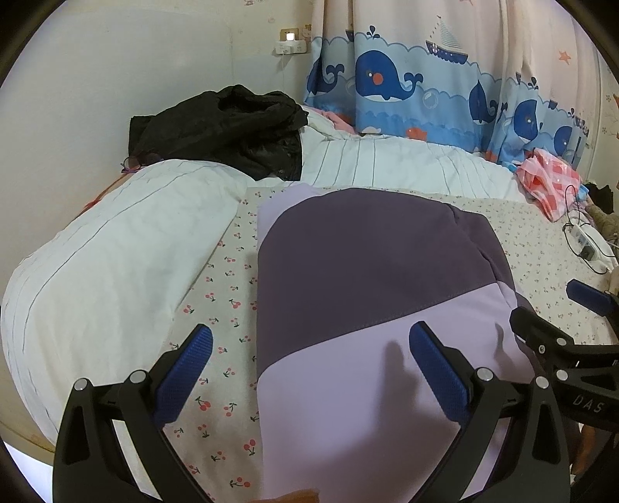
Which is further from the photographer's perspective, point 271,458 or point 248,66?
point 248,66

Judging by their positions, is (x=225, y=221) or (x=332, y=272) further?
(x=225, y=221)

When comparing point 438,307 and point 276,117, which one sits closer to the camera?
point 438,307

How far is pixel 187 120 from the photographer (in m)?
0.52

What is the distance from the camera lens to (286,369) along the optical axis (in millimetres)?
137

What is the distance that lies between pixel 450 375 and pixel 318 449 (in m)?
0.07

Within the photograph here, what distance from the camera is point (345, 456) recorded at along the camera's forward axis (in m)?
0.09

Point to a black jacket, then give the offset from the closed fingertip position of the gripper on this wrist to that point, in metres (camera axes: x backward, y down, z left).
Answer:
[228, 128], offset (-0.393, -0.373, 0.208)

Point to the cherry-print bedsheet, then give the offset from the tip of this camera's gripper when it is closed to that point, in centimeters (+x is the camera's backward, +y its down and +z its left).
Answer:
[228, 302], offset (-19.0, 2.3, 11.4)

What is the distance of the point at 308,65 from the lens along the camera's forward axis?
891mm

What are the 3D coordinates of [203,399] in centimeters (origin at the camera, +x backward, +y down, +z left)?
(-21.4, 15.3, 11.8)

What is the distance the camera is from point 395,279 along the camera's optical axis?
162mm

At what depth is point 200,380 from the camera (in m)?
0.23

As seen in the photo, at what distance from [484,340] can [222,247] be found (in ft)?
1.31

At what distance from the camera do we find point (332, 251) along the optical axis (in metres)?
0.19

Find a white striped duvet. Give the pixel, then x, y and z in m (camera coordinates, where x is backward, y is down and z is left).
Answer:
(116, 248), at (-0.253, -0.017, 0.267)

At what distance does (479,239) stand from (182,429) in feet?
1.18

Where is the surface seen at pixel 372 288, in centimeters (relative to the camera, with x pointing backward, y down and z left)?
(-16.1, 1.9, -4.3)

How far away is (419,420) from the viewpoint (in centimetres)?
9.1

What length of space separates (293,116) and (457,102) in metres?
0.77
